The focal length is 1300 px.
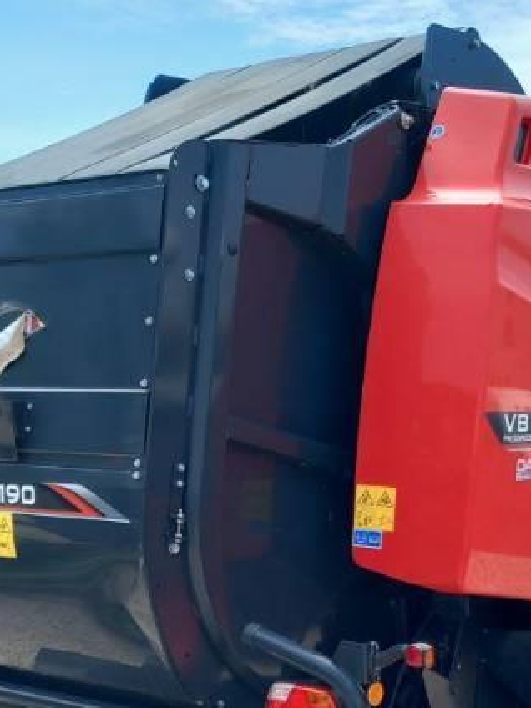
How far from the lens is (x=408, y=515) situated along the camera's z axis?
3480 millimetres

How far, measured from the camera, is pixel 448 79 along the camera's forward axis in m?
4.06

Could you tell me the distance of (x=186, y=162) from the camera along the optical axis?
3354mm

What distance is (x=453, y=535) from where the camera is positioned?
11.2 feet

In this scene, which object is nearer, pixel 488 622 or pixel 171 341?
pixel 171 341

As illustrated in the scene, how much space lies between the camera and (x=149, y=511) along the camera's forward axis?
3245mm

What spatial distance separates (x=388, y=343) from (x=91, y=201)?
88 centimetres

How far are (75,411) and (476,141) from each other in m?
1.36

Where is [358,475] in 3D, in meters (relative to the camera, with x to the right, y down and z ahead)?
(0.26, 0.33, 3.58)

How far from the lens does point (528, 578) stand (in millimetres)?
3650

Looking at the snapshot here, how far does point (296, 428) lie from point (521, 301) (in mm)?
710

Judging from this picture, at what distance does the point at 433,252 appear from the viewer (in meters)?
3.56

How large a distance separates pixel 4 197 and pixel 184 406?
95 cm

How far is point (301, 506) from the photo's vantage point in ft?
11.7

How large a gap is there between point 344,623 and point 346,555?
0.68 feet

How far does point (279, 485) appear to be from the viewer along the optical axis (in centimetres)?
351

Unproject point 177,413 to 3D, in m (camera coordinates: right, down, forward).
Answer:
(-0.22, 0.15, 3.28)

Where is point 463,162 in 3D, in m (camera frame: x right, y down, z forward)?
(0.56, -0.53, 3.73)

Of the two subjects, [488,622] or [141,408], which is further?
[488,622]

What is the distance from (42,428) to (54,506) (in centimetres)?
22
